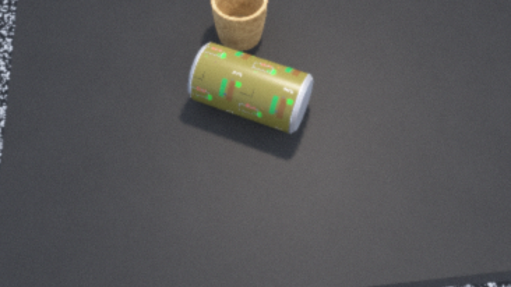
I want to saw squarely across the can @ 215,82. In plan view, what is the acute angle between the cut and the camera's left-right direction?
69°.
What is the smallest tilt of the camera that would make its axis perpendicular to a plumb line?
61°.
